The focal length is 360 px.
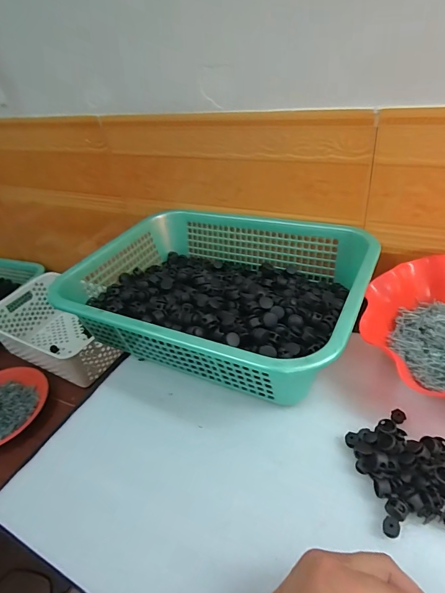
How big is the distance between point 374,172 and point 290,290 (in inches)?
7.48

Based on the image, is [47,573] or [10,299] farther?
[47,573]

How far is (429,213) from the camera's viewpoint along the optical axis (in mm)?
484

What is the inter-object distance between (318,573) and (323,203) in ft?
1.470

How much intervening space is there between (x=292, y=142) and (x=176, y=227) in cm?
25.6

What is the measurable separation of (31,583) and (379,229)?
120.6cm

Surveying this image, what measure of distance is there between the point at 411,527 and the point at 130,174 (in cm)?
63.8

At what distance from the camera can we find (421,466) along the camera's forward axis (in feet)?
1.072

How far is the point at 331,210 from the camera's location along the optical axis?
0.538m

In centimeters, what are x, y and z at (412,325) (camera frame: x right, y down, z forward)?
(23.9, 3.6, 45.8)

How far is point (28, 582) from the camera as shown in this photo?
0.960m

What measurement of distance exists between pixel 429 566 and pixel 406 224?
39.4 cm

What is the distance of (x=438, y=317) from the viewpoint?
0.448 metres

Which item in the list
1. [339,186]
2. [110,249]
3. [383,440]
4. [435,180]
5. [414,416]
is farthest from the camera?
[110,249]

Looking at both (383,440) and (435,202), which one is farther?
(435,202)

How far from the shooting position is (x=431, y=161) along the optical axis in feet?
1.480

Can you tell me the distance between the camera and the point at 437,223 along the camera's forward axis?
0.486 metres

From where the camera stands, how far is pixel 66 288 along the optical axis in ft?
1.623

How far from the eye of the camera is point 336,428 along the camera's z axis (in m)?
0.386

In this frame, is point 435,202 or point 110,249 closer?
point 435,202

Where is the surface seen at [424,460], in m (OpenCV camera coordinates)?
(0.182, 0.148, 0.328)

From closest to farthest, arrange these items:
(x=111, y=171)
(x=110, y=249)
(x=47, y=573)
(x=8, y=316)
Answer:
(x=110, y=249) < (x=111, y=171) < (x=8, y=316) < (x=47, y=573)

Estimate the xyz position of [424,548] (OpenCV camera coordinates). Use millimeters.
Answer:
(163, 204, 294)
